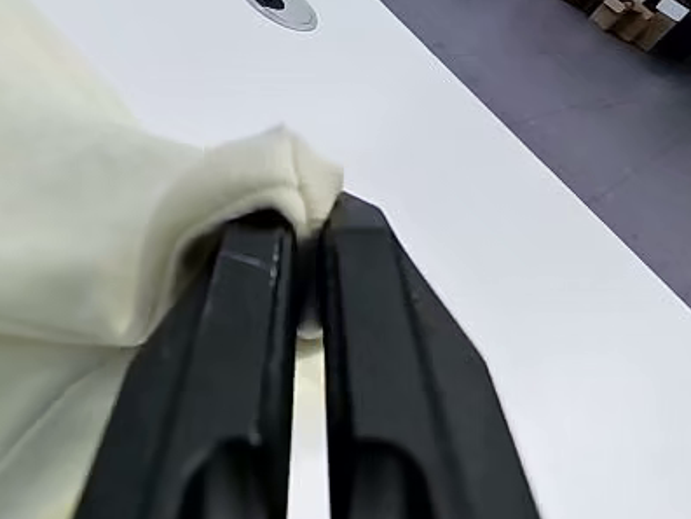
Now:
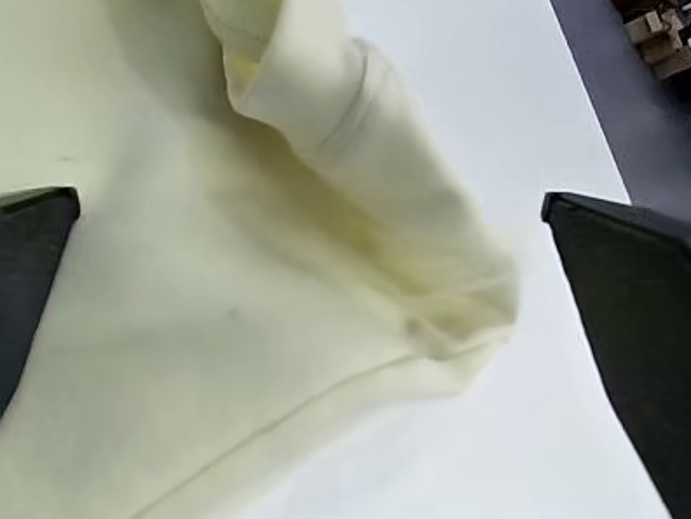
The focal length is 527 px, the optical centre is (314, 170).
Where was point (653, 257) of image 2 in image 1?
on the gripper
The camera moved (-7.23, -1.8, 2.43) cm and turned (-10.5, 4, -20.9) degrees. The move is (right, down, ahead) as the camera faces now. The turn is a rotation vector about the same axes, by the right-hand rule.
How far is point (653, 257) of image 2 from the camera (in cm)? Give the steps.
Match in image 1: it moves with the camera, so can't triangulate
Estimated depth ≈ 6.9 cm
